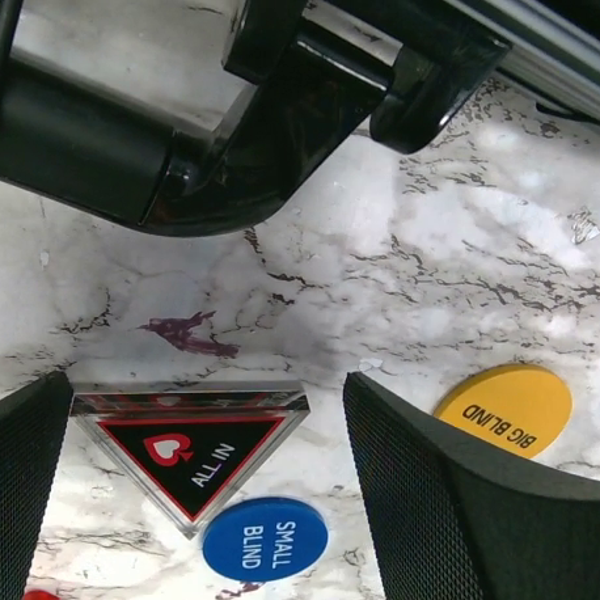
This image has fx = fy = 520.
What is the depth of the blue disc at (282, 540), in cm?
20.3
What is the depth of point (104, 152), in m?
0.097
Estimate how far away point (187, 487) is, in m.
0.171
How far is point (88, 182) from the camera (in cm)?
10.1
